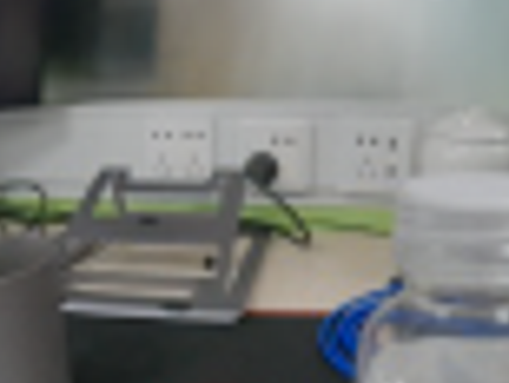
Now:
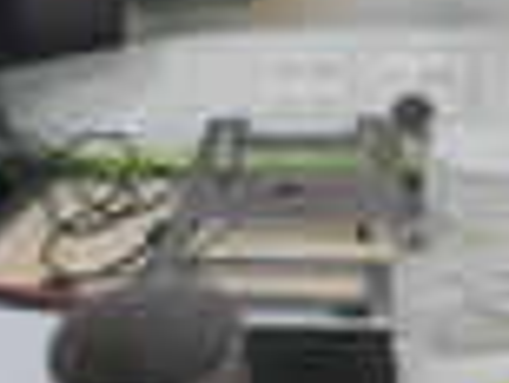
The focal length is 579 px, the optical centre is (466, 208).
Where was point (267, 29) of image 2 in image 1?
[154, 99]
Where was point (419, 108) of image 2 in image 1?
[267, 165]
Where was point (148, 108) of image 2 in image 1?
[58, 162]
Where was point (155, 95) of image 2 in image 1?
[64, 150]
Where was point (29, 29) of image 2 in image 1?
out of view
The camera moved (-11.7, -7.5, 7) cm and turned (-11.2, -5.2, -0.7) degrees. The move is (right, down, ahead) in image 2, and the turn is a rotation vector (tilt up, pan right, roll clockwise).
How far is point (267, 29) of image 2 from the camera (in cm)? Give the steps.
Match in image 1: (154, 99)
Lens distortion: too large to triangulate
Depth by eye ≈ 53.2 cm
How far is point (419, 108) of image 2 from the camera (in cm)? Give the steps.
Match in image 1: (267, 165)
Lens distortion: too large to triangulate
Depth by eye ≈ 52.6 cm
